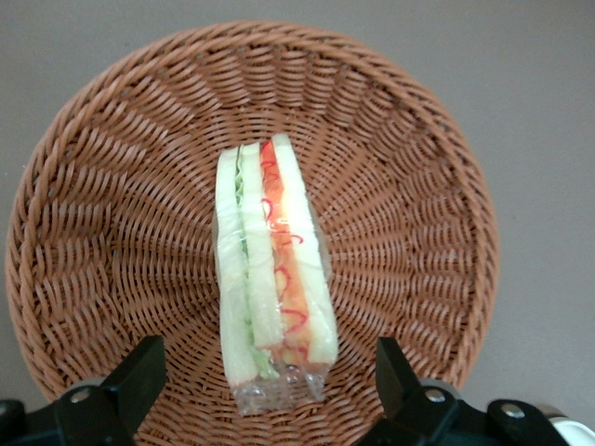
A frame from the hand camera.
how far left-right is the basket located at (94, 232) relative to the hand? Left: 0.123 m.
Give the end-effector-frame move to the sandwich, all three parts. Left: 0.001 m / up: 0.027 m / forward: 0.010 m.
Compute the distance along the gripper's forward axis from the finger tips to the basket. About 0.081 m.
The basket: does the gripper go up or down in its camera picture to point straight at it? Up.
